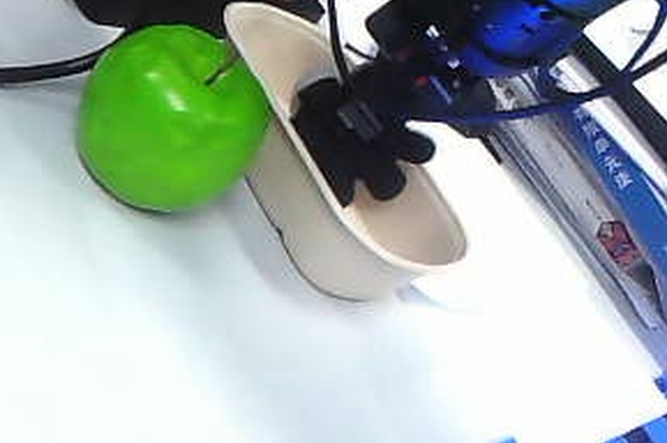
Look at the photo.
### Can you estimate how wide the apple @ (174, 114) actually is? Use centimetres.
8.1 centimetres

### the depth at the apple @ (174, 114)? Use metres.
0.432 metres

